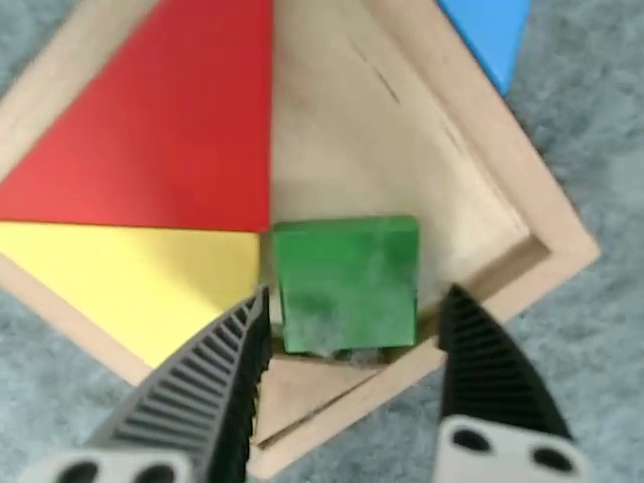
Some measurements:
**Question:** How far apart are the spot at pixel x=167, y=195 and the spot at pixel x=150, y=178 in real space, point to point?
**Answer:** 6 mm

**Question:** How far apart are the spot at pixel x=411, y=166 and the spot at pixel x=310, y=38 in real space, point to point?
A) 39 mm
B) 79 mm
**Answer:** A

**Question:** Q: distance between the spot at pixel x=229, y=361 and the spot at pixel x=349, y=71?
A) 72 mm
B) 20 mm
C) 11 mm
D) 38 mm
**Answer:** A

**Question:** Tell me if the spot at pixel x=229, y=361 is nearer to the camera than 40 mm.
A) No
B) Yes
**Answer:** A

